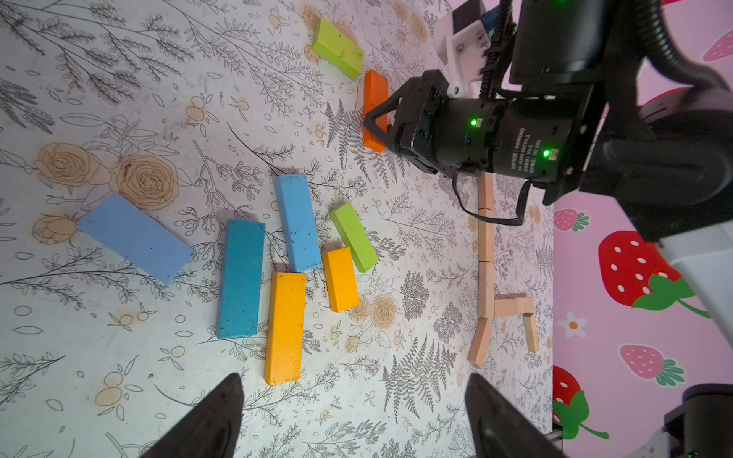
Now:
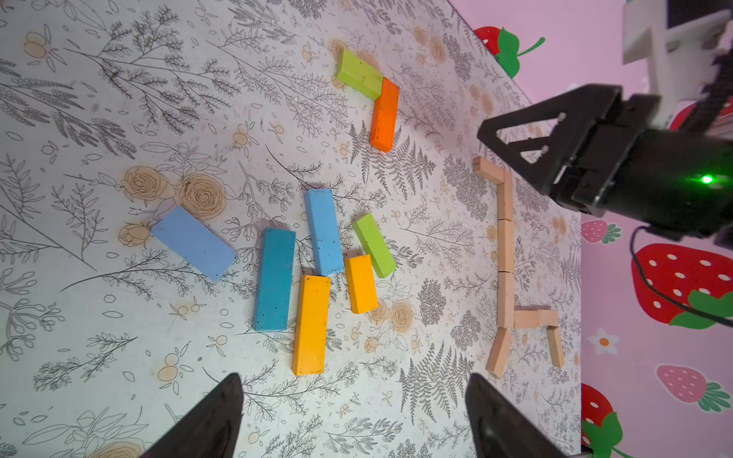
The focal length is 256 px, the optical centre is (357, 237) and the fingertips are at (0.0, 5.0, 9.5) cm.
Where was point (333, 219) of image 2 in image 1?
[309, 209]
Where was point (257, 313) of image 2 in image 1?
[221, 318]
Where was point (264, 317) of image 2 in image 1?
[229, 322]
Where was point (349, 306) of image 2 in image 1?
[328, 304]
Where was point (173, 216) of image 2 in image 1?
[108, 205]
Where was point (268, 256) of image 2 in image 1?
[232, 252]
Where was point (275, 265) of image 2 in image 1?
[242, 262]
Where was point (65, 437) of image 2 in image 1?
out of view
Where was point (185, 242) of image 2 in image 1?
[126, 237]
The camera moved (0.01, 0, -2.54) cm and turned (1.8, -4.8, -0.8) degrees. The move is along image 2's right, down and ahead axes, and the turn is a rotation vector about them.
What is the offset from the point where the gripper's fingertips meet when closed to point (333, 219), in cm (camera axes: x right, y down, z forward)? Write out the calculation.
Match in image 1: (309, 209)
Lens distortion: small
Corrected for the turn = (309, 209) rotated by (-1.8, 4.8, 0.8) degrees = (331, 217)
Parallax in x = 331 - 333 = -2 px, too small to triangulate
Depth by eye ≈ 27.8 cm
Right of the camera ≈ -2.5 cm
Down from the camera ≈ -1.8 cm
From the fingertips = (right, down, depth) - fingertips = (-2.5, -1.8, 27.8) - (0.0, 5.0, 9.5) = (-2.5, -6.8, 18.3) cm
Between the fingers? no
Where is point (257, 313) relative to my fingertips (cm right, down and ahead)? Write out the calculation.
Match in image 1: (221, 318)
Lens distortion: small
Corrected for the turn = (221, 318) rotated by (-1.8, 4.8, 0.8) degrees = (245, 322)
Parallax in x = 245 - 257 = -12 px
Pixels from centre = 245 - 357 = -112 px
Depth = (focal length * move right - pixels from centre * move ahead) / parallax = (256 * 0.01 - (-112) * (-2.54)) / (-12) = (2.56 - 284.48) / (-12) = -281.92 / (-12) = 23.5 cm
Right of the camera ≈ -9.0 cm
Down from the camera ≈ 6.5 cm
From the fingertips = (right, down, depth) - fingertips = (-9.0, 6.5, 23.5) - (0.0, 5.0, 9.5) = (-9.0, 1.5, 14.0) cm
Between the fingers? no
